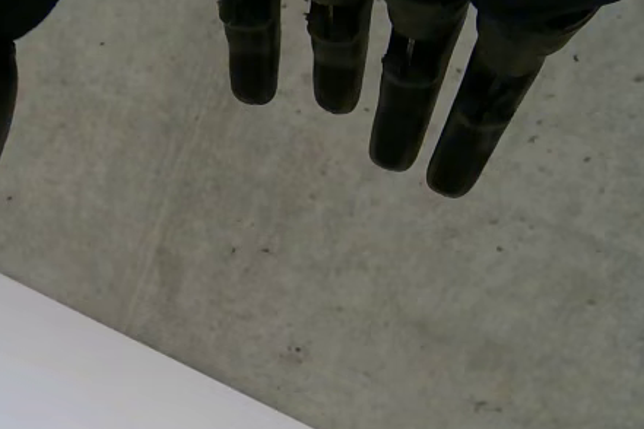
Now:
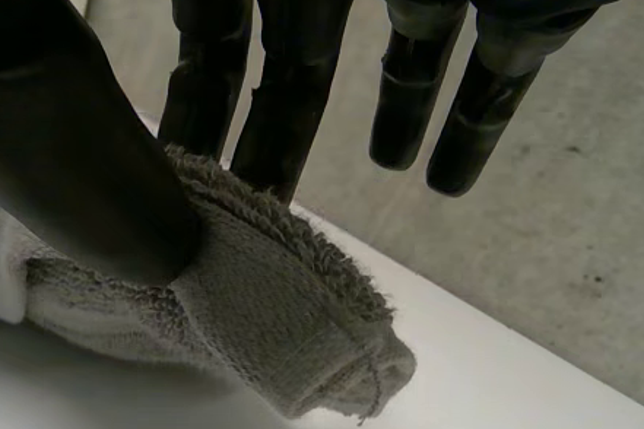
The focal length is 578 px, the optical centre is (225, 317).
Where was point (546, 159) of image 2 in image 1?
[248, 258]
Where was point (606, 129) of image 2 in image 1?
[285, 235]
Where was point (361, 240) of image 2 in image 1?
[116, 330]
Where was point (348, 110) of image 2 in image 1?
[88, 217]
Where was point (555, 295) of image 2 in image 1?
[271, 364]
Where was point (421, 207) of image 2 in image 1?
[160, 299]
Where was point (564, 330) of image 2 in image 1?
[281, 390]
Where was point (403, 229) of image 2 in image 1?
[149, 318]
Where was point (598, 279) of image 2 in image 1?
[297, 349]
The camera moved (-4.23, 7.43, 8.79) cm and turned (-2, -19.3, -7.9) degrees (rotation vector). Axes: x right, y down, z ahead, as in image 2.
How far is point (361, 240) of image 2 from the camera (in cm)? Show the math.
Match in image 1: (116, 330)
Lens distortion: small
Without the rotation = (116, 330) rotated by (2, 19.3, 7.9) degrees = (313, 308)
Disparity in y = 308 - 240 = 68 px
Pixels from centre = 308 - 317 = -9 px
Depth = (focal length · move down - pixels from centre · move ahead) / disparity = (578 · 7.43 - (-9) · 8.79) / 68 = (4294.54 - (-79.11)) / 68 = 4373.65 / 68 = 64.3 cm
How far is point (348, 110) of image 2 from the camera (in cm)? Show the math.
Match in image 1: (88, 217)
Lens distortion: small
Without the rotation = (88, 217) rotated by (2, 19.3, 7.9) degrees = (301, 194)
Disparity in y = 194 - 110 = 84 px
Pixels from centre = 194 - 317 = -123 px
Depth = (focal length · move down - pixels from centre · move ahead) / disparity = (578 · 7.43 - (-123) · 8.79) / 84 = (4294.54 - (-1081.17)) / 84 = 5375.71 / 84 = 64.0 cm
